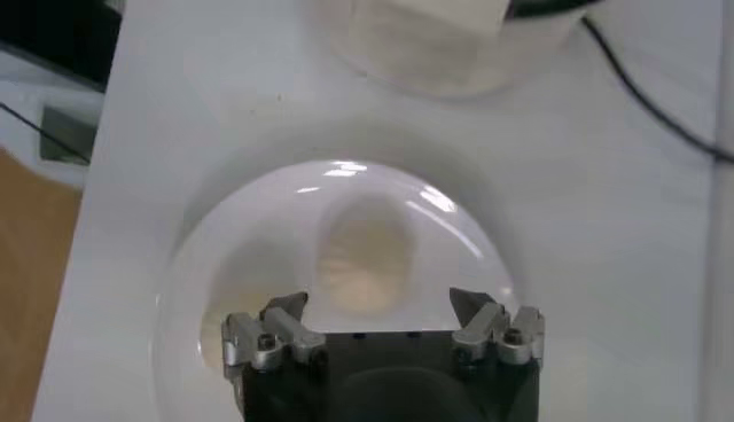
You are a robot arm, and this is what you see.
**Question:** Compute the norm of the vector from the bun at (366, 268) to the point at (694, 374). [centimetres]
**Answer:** 31.3cm

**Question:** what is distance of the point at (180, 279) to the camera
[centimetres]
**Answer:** 31.7cm

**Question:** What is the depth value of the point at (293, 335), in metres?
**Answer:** 0.157m

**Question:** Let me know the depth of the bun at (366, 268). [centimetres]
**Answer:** 34.0cm

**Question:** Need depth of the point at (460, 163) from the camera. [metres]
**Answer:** 0.361m

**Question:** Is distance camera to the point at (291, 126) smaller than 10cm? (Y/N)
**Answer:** N

